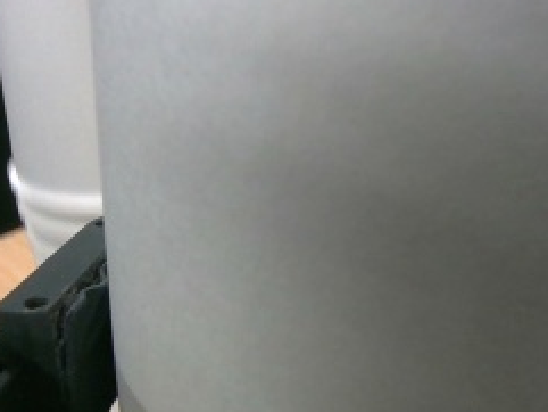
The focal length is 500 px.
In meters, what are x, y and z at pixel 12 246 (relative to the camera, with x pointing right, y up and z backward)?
(-0.306, -0.048, -0.600)

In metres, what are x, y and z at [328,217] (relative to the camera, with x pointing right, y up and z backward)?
(0.005, -0.001, -0.044)

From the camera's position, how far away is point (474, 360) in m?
0.047

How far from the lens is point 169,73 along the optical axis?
47 mm

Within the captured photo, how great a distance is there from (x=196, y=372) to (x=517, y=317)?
35mm

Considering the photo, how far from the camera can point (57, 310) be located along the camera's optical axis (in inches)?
2.63

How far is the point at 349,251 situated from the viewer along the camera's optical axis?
0.045 metres

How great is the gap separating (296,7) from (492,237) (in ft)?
0.085

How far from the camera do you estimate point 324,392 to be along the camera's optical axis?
5.1 centimetres

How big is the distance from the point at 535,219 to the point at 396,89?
17 mm

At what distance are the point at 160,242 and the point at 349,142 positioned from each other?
24 millimetres

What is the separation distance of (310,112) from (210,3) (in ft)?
0.042

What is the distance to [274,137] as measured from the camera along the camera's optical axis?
44mm

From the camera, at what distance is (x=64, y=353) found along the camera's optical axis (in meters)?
0.068

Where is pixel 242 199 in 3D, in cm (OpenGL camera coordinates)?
(-0.3, 0.1, -4.7)

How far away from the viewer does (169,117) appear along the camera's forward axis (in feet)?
0.159

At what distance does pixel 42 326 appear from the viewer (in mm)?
65
